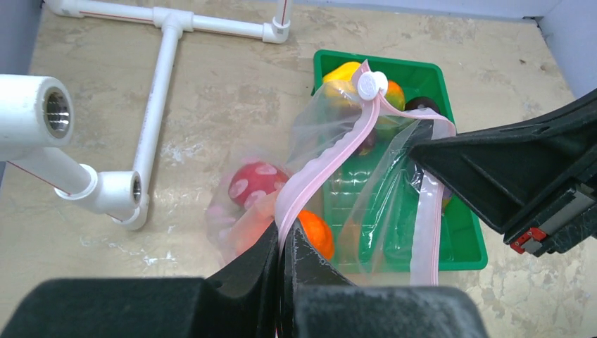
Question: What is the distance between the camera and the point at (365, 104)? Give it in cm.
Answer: about 16.9 centimetres

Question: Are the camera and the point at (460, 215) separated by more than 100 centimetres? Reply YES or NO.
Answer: NO

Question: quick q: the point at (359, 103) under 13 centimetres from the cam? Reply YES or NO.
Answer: NO

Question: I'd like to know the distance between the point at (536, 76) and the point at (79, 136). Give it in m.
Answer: about 0.948 metres

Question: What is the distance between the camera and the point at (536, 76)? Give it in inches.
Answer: about 28.0 inches

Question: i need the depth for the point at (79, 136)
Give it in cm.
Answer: about 45.1 centimetres

